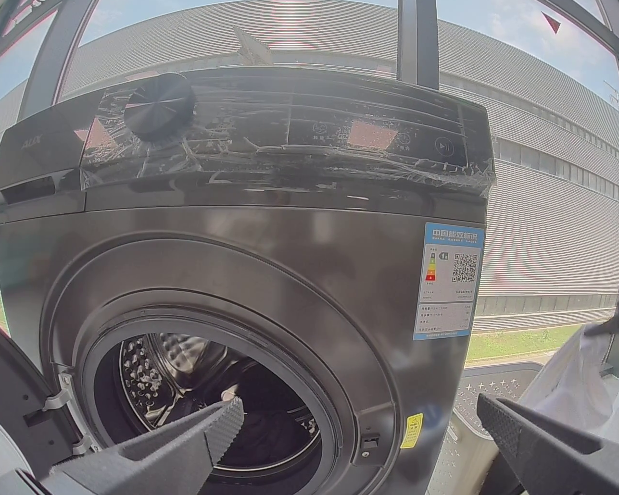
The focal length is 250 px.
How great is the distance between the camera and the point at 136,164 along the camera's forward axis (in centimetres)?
27.1

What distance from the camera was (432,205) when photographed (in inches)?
10.67

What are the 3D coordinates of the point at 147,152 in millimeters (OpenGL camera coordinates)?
(-193, 114, -270)

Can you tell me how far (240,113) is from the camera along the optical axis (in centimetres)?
28.0

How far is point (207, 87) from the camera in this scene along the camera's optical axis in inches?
10.79

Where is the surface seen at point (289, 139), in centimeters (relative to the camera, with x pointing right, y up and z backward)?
(-2.5, 12.6, -28.7)

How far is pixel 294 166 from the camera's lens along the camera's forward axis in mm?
288

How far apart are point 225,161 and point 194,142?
0.148ft

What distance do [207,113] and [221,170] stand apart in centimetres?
7.4

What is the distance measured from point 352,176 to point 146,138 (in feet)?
0.82

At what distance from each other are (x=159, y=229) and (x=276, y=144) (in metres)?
0.17

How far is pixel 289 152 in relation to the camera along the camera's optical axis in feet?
0.94

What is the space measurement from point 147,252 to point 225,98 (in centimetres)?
20.6

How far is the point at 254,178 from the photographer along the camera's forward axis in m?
0.28

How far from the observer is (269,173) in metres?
0.29

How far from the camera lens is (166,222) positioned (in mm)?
292

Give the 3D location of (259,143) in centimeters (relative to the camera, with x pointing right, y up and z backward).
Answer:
(-5.9, 11.9, -28.4)
